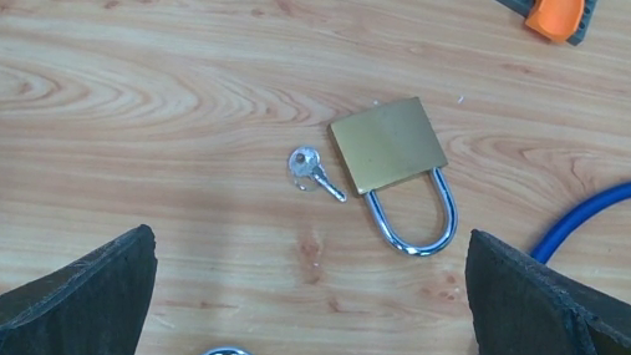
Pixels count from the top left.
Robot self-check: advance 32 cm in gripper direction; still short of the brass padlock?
no
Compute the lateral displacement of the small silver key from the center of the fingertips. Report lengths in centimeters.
Probably 0.4 cm to the left.
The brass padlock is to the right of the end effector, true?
yes
